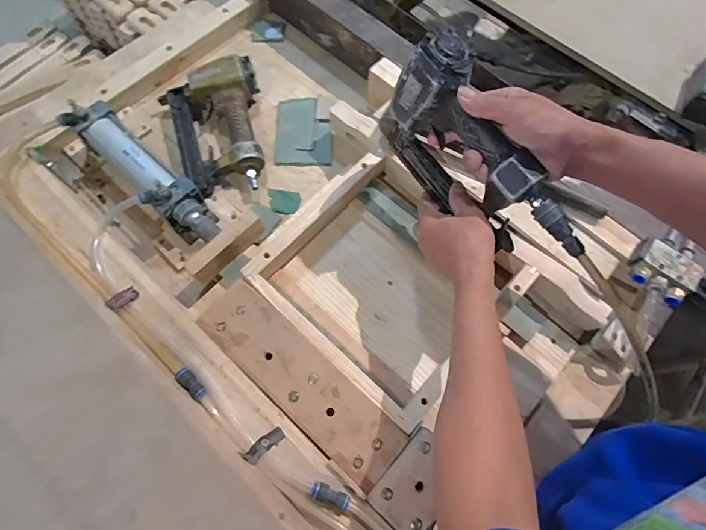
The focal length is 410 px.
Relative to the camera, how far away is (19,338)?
1.363 ft

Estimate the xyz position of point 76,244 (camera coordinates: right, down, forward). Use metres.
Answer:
(-0.350, -0.025, 0.524)

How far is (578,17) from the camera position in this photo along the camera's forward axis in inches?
25.38

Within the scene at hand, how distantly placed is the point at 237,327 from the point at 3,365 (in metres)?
0.226

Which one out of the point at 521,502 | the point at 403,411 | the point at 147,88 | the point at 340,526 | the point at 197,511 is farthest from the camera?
the point at 147,88

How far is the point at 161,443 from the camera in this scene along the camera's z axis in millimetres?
388

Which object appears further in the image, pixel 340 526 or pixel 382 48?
pixel 382 48

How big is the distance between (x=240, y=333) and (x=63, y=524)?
23.4 centimetres

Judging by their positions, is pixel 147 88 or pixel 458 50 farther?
pixel 147 88

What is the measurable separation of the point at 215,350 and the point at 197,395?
2.21 inches

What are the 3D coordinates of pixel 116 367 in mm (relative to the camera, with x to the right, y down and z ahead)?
(-236, 103, 415)

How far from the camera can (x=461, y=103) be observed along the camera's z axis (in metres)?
0.439

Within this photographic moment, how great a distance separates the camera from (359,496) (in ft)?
1.431

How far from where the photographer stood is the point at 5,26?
5.811 ft

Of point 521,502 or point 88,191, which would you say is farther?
point 88,191

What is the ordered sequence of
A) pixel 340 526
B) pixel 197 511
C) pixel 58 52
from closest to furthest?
pixel 197 511, pixel 340 526, pixel 58 52

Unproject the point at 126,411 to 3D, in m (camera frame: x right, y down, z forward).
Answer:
(-0.216, 0.140, 0.397)

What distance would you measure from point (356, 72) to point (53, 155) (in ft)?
1.678

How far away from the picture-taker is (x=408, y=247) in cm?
60.8

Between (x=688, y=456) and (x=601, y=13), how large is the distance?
656mm

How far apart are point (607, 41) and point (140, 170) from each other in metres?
0.714

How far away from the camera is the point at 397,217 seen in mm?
617

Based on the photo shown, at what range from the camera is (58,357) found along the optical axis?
16.19 inches
